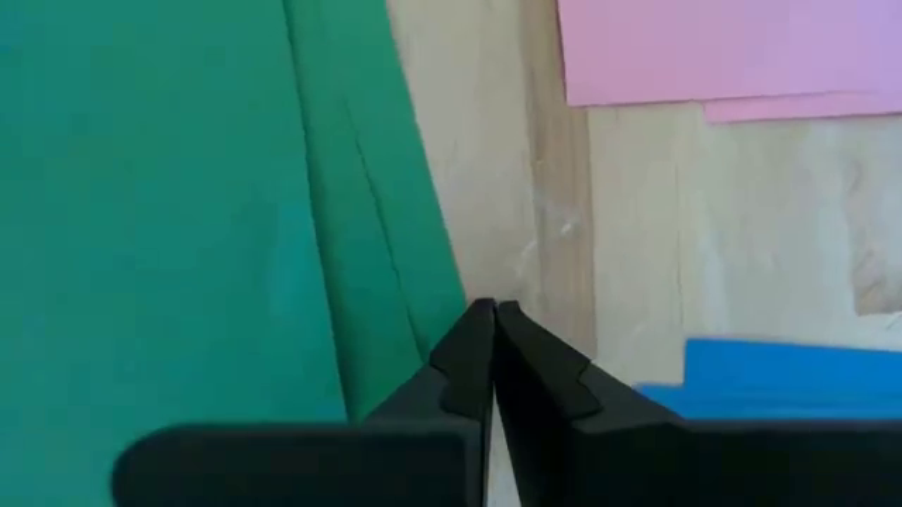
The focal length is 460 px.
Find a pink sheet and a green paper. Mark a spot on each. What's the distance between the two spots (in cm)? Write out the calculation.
Pink sheet: pixel (653, 49), depth ≈ 10.0 cm
Green paper: pixel (371, 321), depth ≈ 10.6 cm
Gap across the image ≈ 8.8 cm
Depth gap = 10.6 - 10.0 = 0.6 cm
Straight-line distance = sqrt(gap across the image^2 + depth gap^2) = sqrt(8.8^2 + 0.6^2) = 8.8 cm
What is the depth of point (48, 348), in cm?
10.2
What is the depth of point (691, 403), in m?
0.10
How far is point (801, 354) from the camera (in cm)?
10.5
